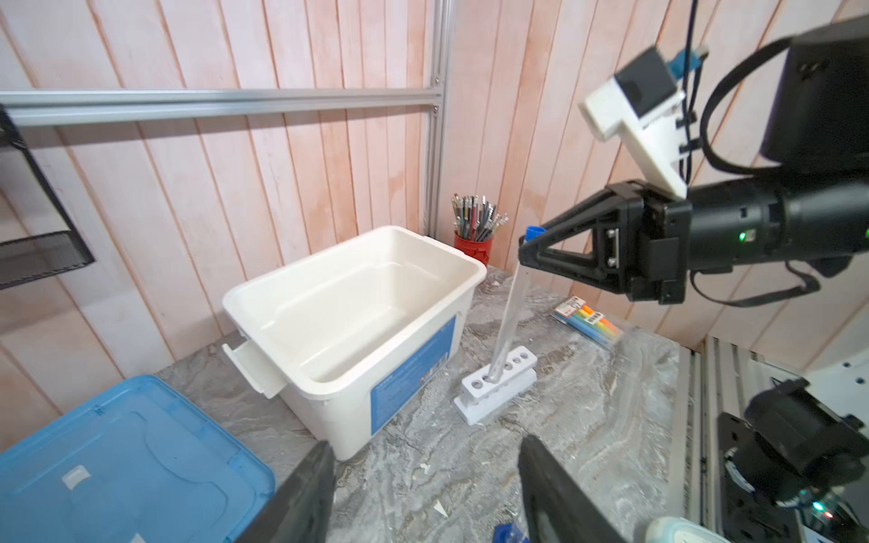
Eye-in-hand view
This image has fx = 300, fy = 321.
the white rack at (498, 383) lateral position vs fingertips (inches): right by 4.5
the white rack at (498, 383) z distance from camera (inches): 18.2
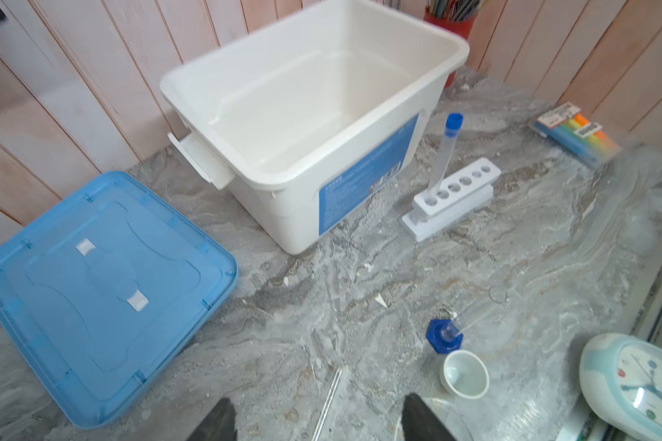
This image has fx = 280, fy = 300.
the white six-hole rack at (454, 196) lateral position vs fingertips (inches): right by 7.7
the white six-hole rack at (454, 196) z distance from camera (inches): 15.2
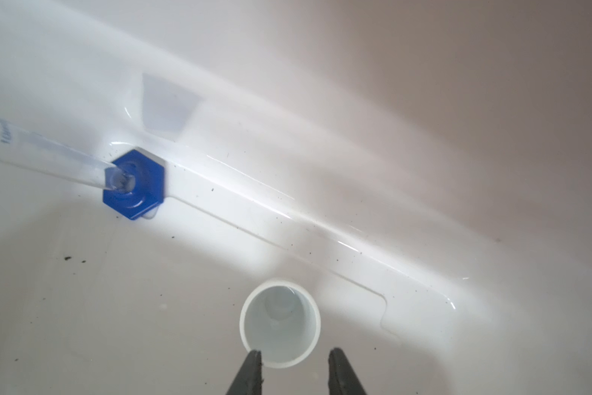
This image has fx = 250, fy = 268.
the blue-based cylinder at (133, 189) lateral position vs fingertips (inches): left by 4.0
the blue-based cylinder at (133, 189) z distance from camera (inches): 6.4
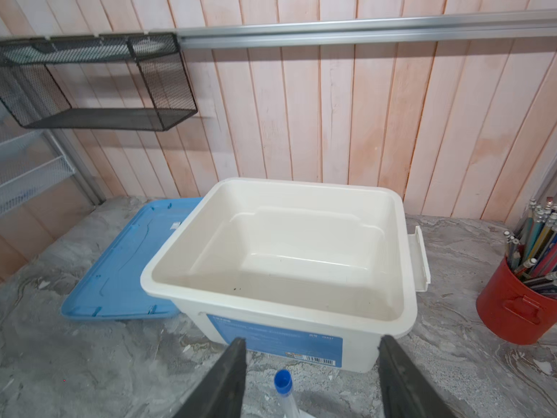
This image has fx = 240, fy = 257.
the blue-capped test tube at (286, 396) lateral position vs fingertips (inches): left by 0.8
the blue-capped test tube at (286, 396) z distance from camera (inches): 8.4
